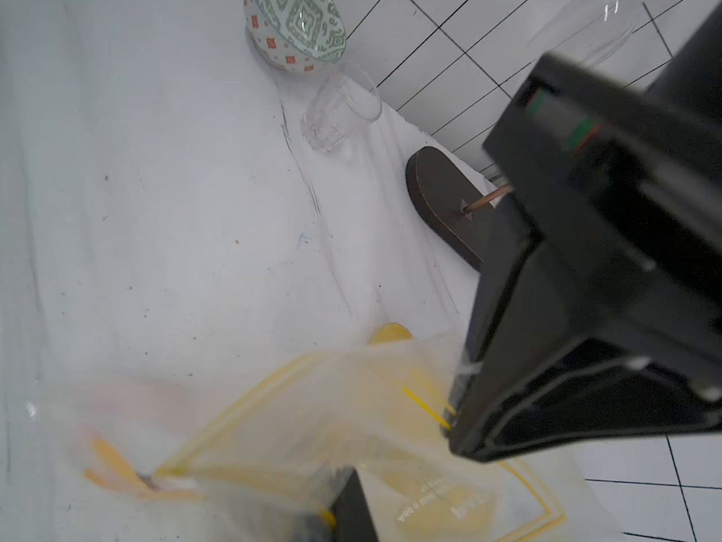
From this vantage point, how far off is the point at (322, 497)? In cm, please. About 8.6 centimeters
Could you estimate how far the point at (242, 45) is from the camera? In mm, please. About 380 millimeters
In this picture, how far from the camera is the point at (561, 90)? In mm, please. About 95 millimeters
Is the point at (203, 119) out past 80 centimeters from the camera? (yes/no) No
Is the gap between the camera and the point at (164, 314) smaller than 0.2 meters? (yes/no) No
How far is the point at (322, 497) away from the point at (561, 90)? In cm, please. About 10.4 centimeters
